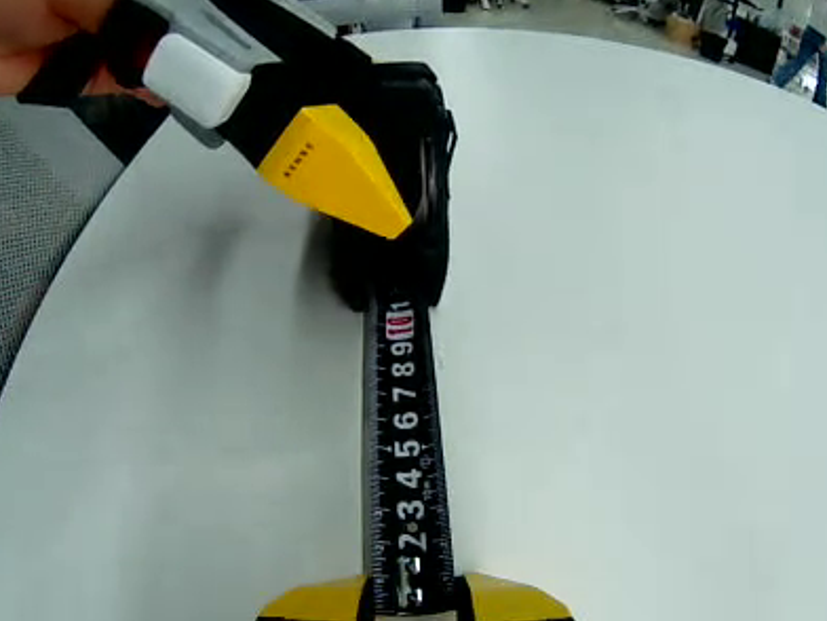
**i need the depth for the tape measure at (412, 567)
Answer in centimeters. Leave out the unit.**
11.5

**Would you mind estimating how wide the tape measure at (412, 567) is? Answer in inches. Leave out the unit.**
0.9

